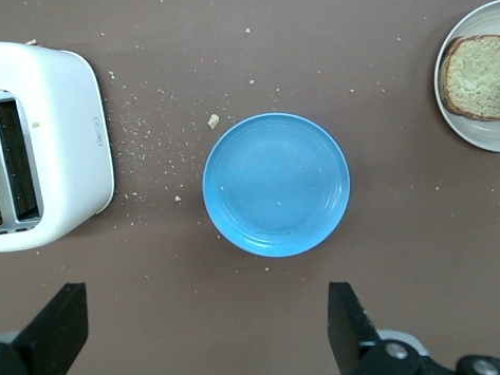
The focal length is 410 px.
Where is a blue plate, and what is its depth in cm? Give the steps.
Position in the image: (277, 171)
Edge pixels: (203, 184), (349, 184)
Size in pixels = 349 - 203 = 146 px
Physical size ≈ 19.7 cm
Distance = focal length * physical size / size in pixels = 410 * 19.7 / 146 = 55.3 cm
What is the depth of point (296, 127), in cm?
55.3
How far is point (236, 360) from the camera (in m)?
0.605
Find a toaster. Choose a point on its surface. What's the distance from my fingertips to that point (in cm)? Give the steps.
Where the fingertips would meet: pixel (209, 291), depth ≈ 16.4 cm
Toaster: pixel (33, 95), depth ≈ 41.4 cm
Forward = object depth - fingertip depth = 41.4 - 16.4 = 25.0 cm
Right of the fingertips ≈ -19.5 cm
Down from the fingertips ≈ -10.4 cm
Straight-line distance = sqrt(forward^2 + right^2 + down^2) = sqrt(25.0^2 + (-19.5)^2 + (-10.4)^2) = 33.4 cm
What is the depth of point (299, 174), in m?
0.566
